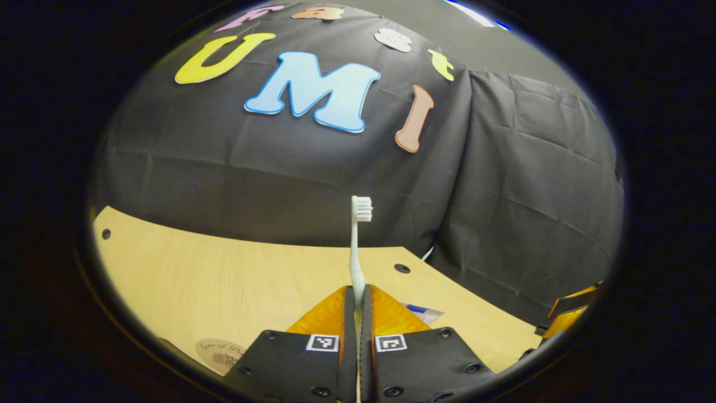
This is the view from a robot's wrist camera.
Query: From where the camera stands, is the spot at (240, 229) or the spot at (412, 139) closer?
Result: the spot at (240, 229)
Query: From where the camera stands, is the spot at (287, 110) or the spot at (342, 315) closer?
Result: the spot at (342, 315)
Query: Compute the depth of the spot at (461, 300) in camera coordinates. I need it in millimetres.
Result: about 412 millimeters
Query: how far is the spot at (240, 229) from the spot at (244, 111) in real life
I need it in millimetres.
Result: about 413 millimeters
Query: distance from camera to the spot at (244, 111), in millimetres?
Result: about 371 millimeters
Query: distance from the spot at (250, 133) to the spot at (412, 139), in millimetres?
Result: about 592 millimeters
